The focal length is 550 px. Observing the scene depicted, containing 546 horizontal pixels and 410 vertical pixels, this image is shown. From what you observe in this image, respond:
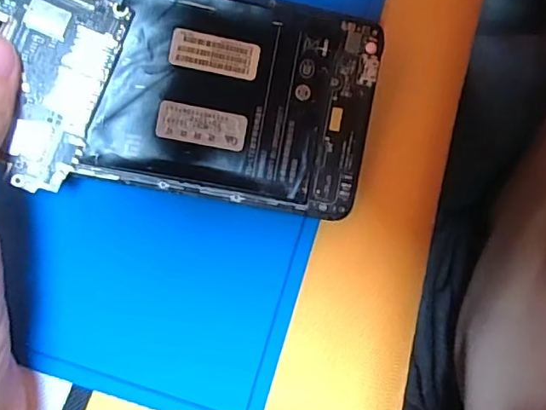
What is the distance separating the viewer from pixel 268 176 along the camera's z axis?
0.20 meters

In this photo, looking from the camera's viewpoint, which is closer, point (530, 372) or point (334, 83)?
point (334, 83)

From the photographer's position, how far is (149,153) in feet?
0.61

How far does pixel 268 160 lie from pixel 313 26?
0.05 metres

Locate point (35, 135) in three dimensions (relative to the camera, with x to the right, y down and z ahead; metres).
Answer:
(-0.077, -0.023, 0.177)

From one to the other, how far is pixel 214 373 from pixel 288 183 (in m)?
0.07

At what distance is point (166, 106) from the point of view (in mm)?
187

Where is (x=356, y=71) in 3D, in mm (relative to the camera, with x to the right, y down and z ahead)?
(30, -48, 195)

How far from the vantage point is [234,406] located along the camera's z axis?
0.19 meters

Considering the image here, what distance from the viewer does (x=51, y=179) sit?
0.18 metres

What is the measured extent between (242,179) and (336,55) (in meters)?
0.06

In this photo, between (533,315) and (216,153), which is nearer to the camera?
(216,153)

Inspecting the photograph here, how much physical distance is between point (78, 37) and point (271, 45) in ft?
0.21

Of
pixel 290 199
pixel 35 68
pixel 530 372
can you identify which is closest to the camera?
pixel 35 68

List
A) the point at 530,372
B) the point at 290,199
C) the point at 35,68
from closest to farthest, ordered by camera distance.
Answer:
1. the point at 35,68
2. the point at 290,199
3. the point at 530,372

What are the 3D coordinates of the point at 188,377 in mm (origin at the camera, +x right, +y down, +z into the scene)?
(-30, 60, 198)

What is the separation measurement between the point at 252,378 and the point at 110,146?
95 mm

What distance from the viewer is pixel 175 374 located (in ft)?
0.65

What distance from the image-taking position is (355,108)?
19.6cm

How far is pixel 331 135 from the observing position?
0.20 meters

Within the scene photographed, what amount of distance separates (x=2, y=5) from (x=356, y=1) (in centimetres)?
13.8

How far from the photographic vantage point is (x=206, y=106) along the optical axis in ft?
0.62
